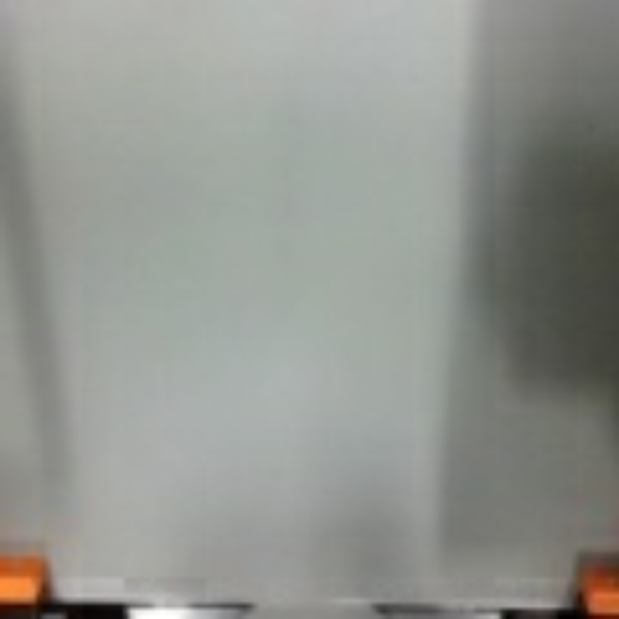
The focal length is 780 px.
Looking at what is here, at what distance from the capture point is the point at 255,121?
0.995ft

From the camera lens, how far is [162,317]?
0.337 m

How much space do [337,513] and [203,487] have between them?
0.065 metres

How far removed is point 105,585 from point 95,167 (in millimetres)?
207

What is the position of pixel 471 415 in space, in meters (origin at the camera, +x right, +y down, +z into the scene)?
(0.062, 0.037, 0.353)

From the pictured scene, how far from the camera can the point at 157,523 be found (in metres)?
0.377

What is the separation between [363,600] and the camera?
0.390 meters

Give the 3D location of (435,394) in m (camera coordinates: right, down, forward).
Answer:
(0.045, 0.027, 0.349)

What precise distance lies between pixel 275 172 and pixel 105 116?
2.69 inches

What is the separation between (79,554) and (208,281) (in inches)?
6.20

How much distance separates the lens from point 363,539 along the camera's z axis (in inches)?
14.91

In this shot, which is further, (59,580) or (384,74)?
(59,580)

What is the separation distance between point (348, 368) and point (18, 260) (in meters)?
0.146

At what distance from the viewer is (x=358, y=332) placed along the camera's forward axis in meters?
0.338

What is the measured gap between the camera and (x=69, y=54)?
296 mm

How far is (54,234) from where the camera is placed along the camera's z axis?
1.060 feet

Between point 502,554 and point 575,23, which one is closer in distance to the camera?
point 575,23

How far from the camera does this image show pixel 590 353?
13.40 inches

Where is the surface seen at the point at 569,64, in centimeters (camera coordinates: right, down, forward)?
(8.8, -10.1, 29.5)

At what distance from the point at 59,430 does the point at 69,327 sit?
0.052 meters

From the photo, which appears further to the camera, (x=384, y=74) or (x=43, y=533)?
(x=43, y=533)
